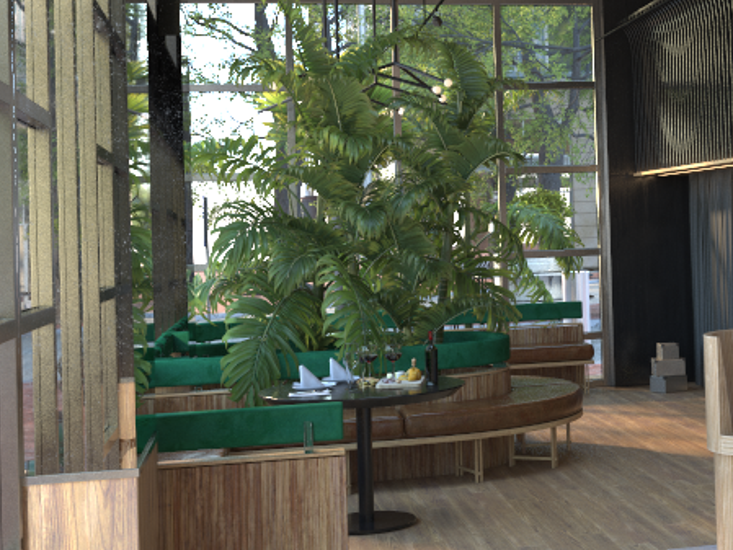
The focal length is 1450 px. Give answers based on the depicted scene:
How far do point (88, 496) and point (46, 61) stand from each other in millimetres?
1563

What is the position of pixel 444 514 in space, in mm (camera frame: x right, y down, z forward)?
(447, 1337, 8279)

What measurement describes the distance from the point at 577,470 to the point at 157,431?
12.0 ft

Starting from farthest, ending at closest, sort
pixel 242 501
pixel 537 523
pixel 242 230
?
pixel 242 230 > pixel 537 523 > pixel 242 501

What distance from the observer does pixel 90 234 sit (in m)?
5.52

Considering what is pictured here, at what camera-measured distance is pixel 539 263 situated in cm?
1397

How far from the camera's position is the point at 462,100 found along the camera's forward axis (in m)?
10.2

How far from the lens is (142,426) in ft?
19.3

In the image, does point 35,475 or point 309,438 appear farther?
point 309,438

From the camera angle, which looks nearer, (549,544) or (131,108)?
(131,108)

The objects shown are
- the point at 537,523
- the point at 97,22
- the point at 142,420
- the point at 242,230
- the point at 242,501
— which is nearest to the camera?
the point at 97,22

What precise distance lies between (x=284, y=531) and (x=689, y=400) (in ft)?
22.0

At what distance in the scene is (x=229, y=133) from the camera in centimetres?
1374

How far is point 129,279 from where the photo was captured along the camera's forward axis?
554 centimetres

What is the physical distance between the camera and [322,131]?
980cm

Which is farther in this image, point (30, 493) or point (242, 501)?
point (242, 501)

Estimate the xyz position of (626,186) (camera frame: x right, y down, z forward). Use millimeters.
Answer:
(2462, -838, 13780)

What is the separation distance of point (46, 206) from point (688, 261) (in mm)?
9326

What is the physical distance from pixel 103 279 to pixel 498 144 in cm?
467

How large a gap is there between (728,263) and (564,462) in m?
3.52

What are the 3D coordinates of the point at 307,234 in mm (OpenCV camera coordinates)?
(-374, -277, 9958)

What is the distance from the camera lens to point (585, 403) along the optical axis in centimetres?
1275

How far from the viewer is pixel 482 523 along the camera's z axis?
26.2 feet
